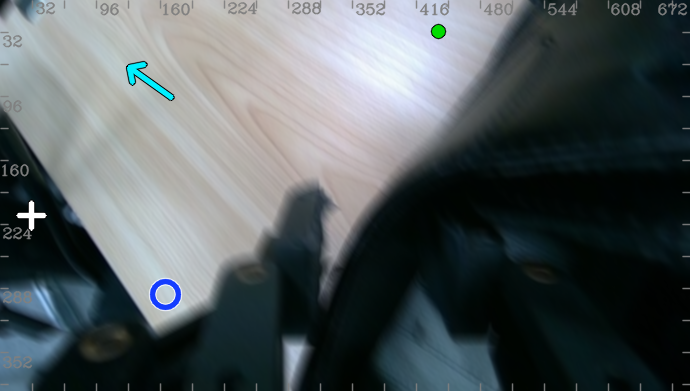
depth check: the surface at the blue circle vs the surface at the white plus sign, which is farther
surface at the white plus sign
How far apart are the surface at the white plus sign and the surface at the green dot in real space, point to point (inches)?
14
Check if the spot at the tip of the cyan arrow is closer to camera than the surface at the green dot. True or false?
False
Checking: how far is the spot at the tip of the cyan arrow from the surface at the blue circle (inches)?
6
